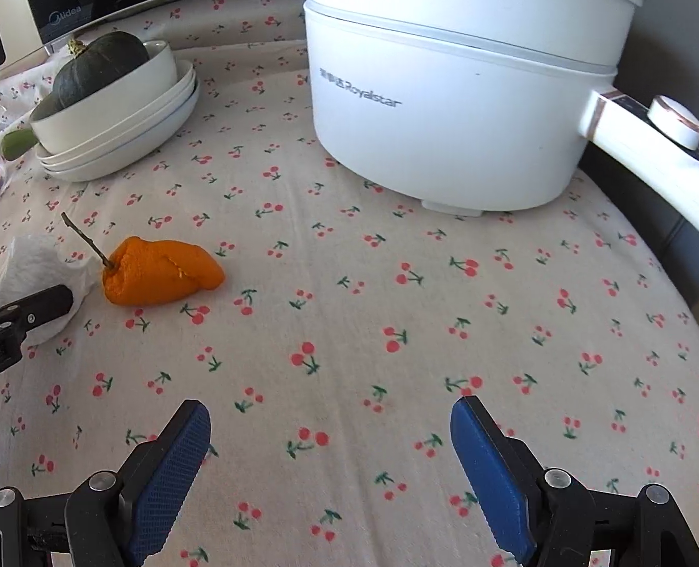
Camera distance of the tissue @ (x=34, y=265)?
The z-distance from the camera to the tissue @ (x=34, y=265) is 149mm.
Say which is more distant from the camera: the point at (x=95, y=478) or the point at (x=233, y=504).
Given the point at (x=95, y=478) and the point at (x=233, y=504), the farther one from the lens is the point at (x=233, y=504).
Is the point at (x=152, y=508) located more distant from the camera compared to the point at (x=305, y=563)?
no
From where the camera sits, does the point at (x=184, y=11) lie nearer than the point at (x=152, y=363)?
no
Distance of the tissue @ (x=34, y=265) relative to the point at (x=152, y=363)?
distance from the point at (x=152, y=363) to the tissue @ (x=34, y=265) is roughly 93mm
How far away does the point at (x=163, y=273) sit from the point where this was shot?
The depth at the point at (x=163, y=273) is 172mm.
